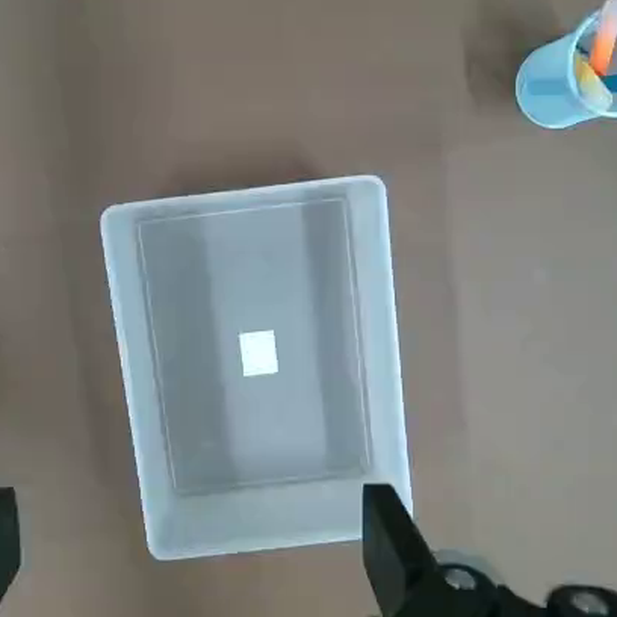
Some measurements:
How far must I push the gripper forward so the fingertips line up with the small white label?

About 44.2 centimeters

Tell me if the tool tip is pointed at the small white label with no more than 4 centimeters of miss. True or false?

False

